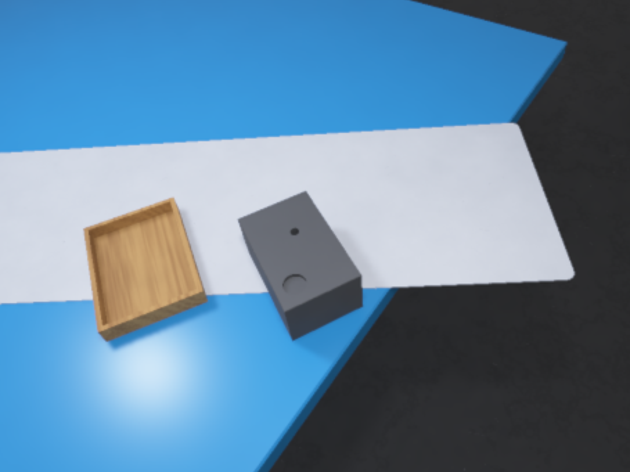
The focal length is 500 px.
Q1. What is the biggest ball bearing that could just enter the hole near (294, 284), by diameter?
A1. 20 mm

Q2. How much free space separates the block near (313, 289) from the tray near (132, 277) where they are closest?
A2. 52 mm

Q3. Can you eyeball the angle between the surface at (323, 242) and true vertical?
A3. 90 degrees

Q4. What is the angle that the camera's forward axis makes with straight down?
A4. 37 degrees

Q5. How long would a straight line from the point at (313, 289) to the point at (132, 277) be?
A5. 198 mm

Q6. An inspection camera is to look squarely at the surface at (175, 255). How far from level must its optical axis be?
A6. 90 degrees

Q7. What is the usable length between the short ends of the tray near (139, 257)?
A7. 120 mm

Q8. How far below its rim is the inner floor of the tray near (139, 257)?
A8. 15 mm

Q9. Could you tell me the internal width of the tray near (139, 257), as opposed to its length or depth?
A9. 87 mm

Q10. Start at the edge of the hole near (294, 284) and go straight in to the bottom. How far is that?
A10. 4 mm

